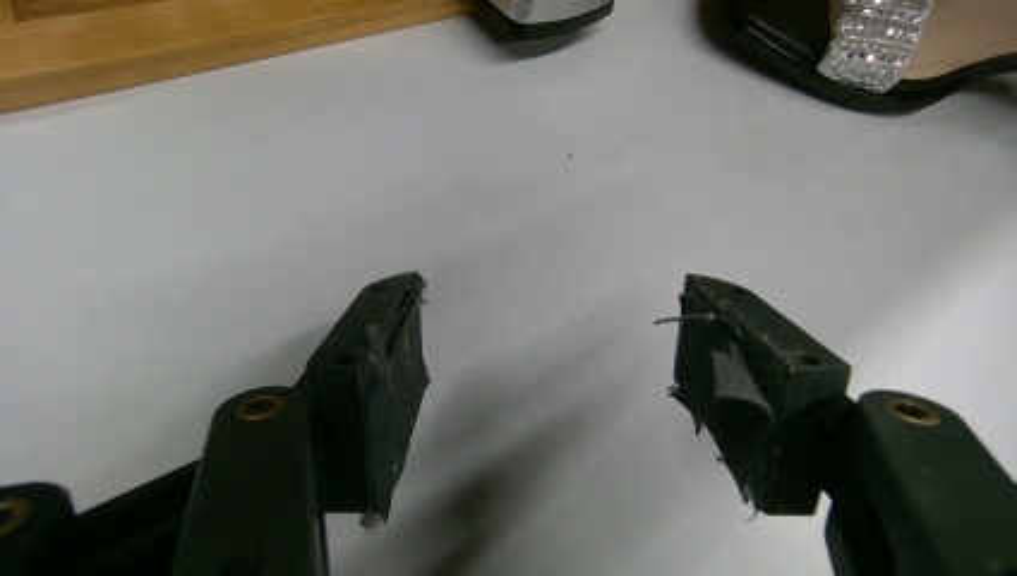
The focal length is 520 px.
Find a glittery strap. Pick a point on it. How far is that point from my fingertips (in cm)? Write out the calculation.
Where the fingertips would meet: pixel (553, 322), depth ≈ 11.4 cm
Glittery strap: pixel (874, 46), depth ≈ 19.6 cm
Ahead = object depth - fingertip depth = 19.6 - 11.4 = 8.2 cm
Right of the fingertips ≈ 12.9 cm
Down from the fingertips ≈ -9.9 cm
Total distance = sqrt(ahead^2 + right^2 + down^2) = sqrt(8.2^2 + 12.9^2 + (-9.9)^2) = 18.2 cm
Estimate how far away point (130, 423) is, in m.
0.11
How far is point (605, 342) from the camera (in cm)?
14.0
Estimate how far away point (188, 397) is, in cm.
11.2
